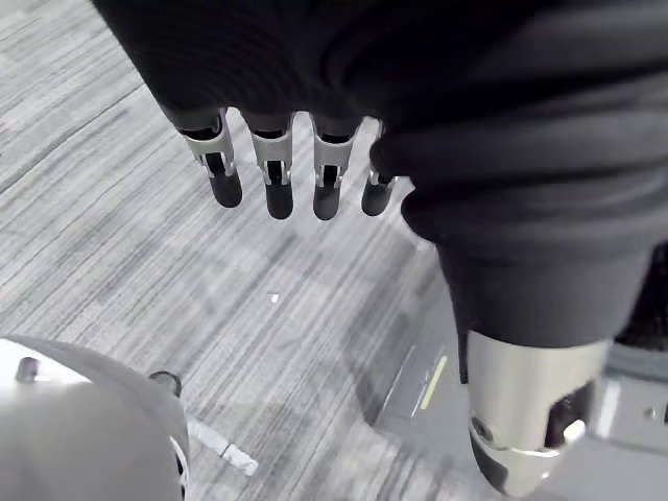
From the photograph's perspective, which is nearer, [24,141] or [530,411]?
[530,411]

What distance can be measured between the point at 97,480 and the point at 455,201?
0.695 ft

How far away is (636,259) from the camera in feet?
0.186

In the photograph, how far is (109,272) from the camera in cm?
51.9

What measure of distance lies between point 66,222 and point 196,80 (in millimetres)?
611

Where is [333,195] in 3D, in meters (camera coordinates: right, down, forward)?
(-0.004, -0.036, 0.174)

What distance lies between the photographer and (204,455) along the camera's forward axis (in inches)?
18.95

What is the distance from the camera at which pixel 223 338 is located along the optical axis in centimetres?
53.6

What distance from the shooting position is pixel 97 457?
0.161m

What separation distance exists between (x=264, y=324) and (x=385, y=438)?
0.290m

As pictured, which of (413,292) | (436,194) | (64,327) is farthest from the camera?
(413,292)

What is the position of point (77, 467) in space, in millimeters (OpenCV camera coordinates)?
(-131, 102, 156)

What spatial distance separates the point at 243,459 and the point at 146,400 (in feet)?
1.236

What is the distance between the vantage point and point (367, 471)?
529 millimetres

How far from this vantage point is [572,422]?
0.259ft

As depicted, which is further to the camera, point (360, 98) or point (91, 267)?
point (91, 267)

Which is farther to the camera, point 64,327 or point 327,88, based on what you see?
point 64,327

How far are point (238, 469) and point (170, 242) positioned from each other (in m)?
0.387

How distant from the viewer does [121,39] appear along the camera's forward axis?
0.071 m

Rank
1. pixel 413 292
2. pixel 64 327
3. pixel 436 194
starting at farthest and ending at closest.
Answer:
pixel 413 292
pixel 64 327
pixel 436 194

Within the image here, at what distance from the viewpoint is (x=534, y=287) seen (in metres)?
0.061

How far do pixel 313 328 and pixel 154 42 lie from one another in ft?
1.768

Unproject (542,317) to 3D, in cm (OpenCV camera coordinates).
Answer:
(4.1, 1.1, 6.4)
